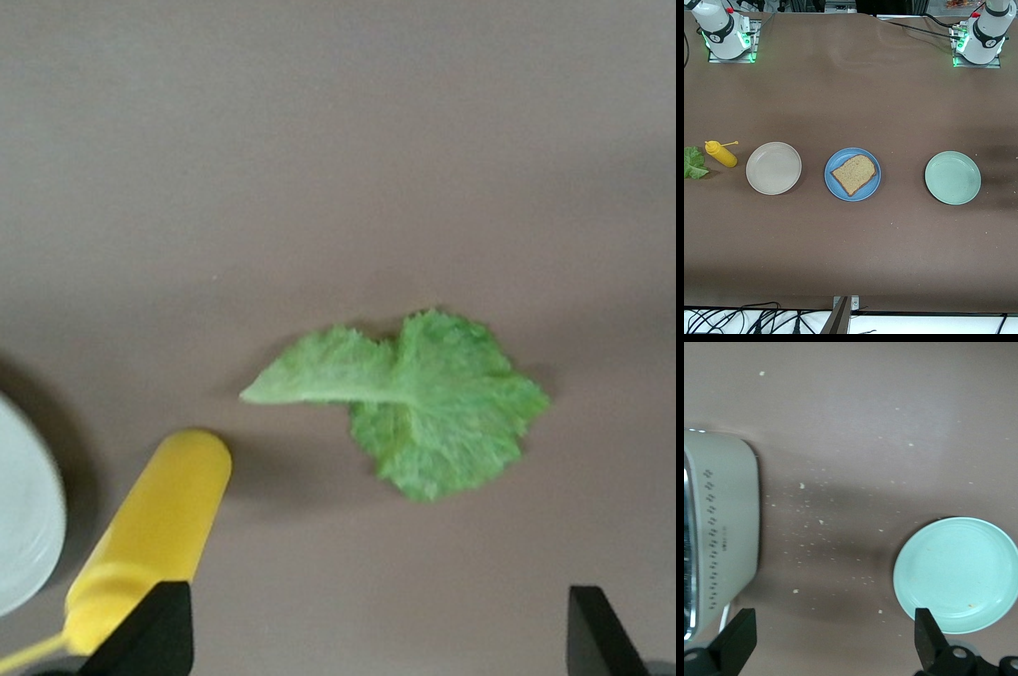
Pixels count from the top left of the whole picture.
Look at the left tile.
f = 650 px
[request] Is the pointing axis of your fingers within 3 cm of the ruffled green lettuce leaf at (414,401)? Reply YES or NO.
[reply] YES
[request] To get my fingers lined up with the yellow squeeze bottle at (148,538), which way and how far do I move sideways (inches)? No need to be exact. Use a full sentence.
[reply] The lateral shift required before the jaws line up with the yellow squeeze bottle at (148,538) is 5 in to the left.
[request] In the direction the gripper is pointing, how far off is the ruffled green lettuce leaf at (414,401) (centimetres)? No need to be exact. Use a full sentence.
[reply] Counting only the direction the gripper points, the ruffled green lettuce leaf at (414,401) is ahead of the jaw tips by 21 cm.
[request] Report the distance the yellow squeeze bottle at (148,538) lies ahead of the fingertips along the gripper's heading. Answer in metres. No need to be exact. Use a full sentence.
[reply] The fingertips would come level with the yellow squeeze bottle at (148,538) after a forward move of 0.13 m.
